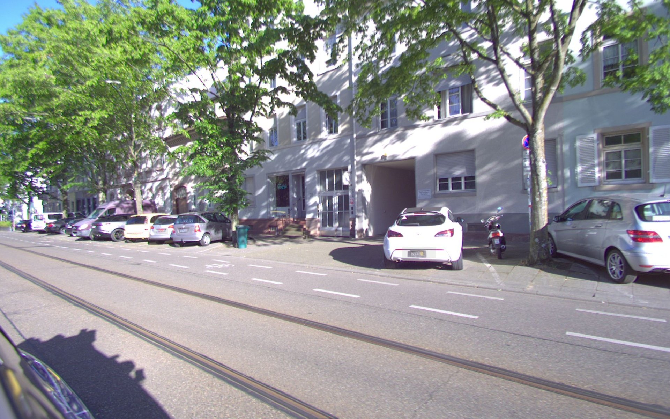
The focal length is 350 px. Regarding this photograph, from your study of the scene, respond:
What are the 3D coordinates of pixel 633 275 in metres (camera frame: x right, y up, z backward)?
(5.39, -1.16, -6.18)

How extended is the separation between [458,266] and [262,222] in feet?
49.9

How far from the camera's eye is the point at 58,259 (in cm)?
1269

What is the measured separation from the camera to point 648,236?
599cm

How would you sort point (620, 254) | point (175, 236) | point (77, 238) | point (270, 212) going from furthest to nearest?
point (77, 238) → point (270, 212) → point (175, 236) → point (620, 254)

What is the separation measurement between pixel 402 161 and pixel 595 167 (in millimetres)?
7188

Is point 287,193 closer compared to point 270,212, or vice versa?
point 270,212

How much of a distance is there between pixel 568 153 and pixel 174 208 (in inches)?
1074

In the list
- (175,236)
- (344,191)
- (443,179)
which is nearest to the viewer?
(443,179)

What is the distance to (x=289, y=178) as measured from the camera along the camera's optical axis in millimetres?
19772

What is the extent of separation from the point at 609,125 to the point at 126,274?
47.1ft

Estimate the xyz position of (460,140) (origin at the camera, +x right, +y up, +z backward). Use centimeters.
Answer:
(506, 254, -1354)

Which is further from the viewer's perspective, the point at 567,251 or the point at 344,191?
the point at 344,191

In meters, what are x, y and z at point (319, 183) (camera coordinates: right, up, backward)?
(-0.54, 1.32, -18.78)

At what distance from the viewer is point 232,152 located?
1430cm

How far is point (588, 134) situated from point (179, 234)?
16067mm

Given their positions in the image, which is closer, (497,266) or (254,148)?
(497,266)

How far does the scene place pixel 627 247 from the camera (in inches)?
241

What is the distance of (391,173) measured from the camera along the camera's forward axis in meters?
18.9

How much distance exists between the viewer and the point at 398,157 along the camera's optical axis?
15249 millimetres

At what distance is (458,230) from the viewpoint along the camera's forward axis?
26.3 ft

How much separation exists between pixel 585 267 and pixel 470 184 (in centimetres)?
643

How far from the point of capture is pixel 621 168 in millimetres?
10651
